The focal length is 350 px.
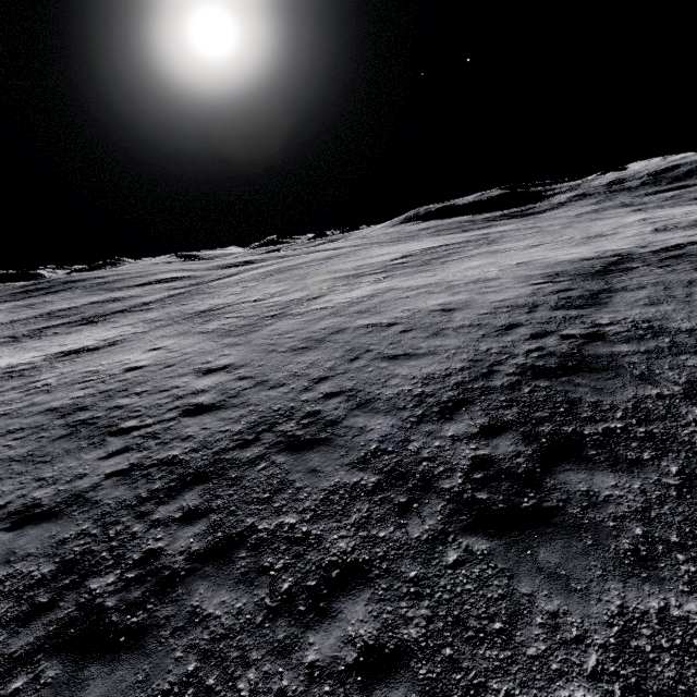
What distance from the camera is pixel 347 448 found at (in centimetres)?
717

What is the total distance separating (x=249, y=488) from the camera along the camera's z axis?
6754 millimetres

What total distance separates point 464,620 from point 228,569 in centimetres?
342

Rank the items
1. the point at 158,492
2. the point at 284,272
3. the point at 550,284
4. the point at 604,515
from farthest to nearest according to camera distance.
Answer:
1. the point at 284,272
2. the point at 550,284
3. the point at 158,492
4. the point at 604,515

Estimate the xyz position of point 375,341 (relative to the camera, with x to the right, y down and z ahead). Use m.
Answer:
(0.91, -0.24, 11.88)

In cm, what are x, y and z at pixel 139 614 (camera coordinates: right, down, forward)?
(-297, 380, 497)

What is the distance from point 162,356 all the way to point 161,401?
6161mm

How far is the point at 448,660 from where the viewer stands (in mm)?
3773

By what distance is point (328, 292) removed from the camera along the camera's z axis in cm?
2245

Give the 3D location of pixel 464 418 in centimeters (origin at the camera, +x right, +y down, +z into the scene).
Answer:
(238, 144, 714)

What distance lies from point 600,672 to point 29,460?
13018 millimetres

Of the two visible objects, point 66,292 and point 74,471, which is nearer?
point 74,471

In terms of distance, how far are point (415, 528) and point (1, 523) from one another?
869 centimetres

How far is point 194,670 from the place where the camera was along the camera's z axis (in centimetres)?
421

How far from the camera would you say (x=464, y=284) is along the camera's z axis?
16234mm

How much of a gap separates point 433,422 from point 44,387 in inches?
738

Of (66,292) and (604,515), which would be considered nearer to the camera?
(604,515)

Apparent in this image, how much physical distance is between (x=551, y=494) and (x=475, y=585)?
1848 millimetres

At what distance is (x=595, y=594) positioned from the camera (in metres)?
4.00

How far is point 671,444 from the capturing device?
547 centimetres

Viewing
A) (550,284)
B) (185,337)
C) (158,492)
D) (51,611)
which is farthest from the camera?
(185,337)

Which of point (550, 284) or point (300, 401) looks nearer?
point (300, 401)

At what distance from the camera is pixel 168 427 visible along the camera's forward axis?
971 cm
